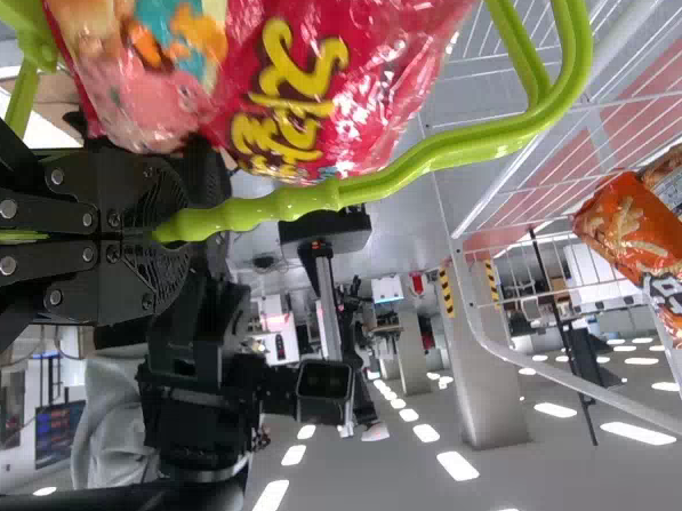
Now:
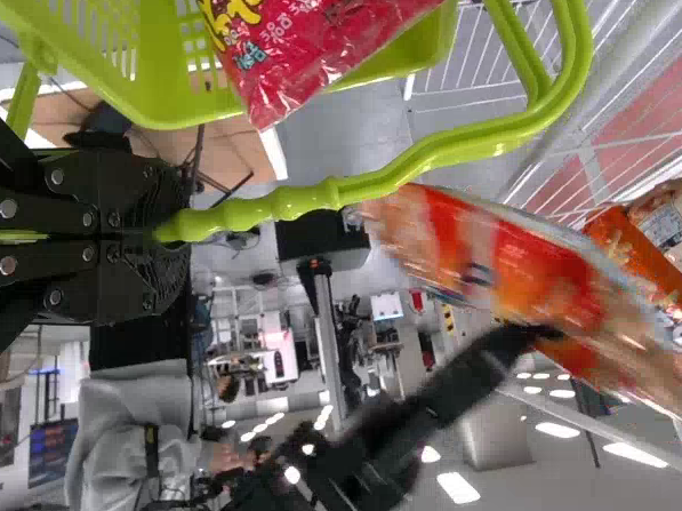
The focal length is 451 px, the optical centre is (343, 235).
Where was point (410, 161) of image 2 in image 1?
moved
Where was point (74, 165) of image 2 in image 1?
on the gripper
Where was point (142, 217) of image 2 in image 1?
on the gripper
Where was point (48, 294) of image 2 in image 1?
on the gripper
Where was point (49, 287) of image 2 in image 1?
on the gripper
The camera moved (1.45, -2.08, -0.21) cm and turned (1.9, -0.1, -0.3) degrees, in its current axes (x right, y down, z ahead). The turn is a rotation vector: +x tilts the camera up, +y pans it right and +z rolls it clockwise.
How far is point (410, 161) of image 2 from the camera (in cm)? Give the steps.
Same point in image 1: it moved, so can't triangulate
Depth ≈ 19.7 cm
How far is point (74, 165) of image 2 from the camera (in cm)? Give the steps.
Same point in image 1: it moves with the camera, so can't triangulate
Depth ≈ 13.7 cm
